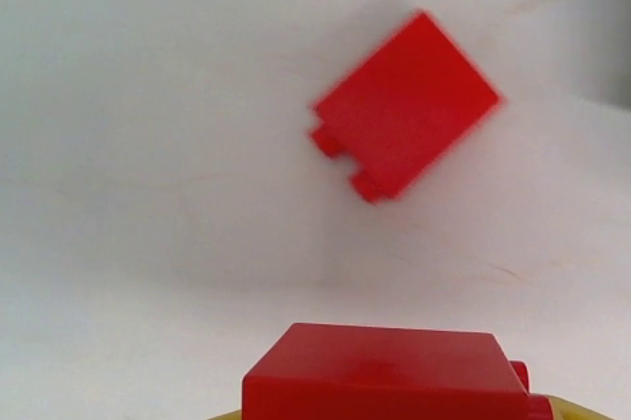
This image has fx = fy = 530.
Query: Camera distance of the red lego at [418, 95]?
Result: 13.2 cm
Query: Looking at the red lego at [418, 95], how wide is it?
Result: 3.8 cm
